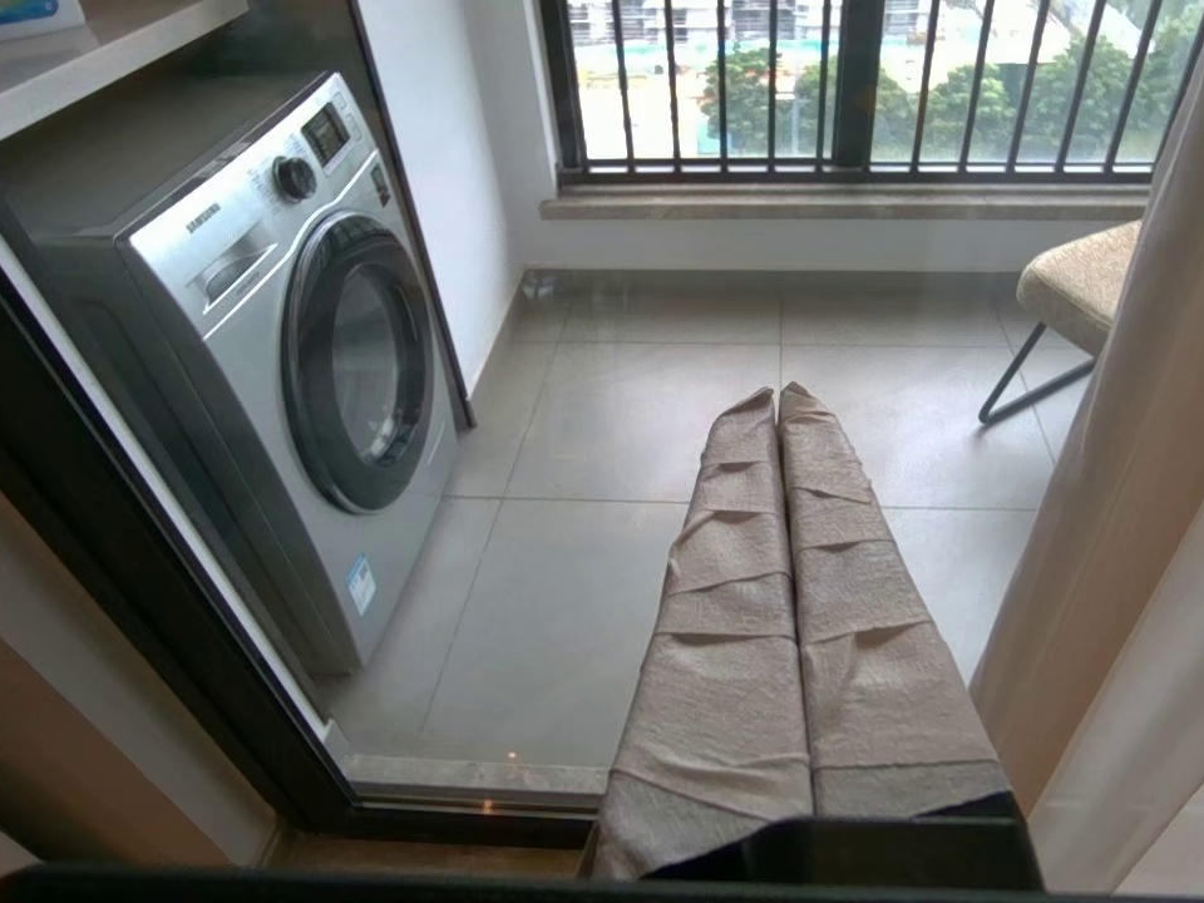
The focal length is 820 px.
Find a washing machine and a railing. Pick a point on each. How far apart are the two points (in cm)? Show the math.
Washing machine: at (200, 192), depth ≈ 90.9 cm
Railing: at (696, 95), depth ≈ 185.2 cm
Difference in the image plane ≈ 75.7 cm
Depth difference = 185.2 - 90.9 = 94.3 cm
Total distance = sqrt(difference in the image plane^2 + depth difference^2) = sqrt(75.7^2 + 94.3^2) = 120.9 cm
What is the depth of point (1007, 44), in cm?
171.5
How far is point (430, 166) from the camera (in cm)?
149.2
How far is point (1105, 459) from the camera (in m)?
0.416
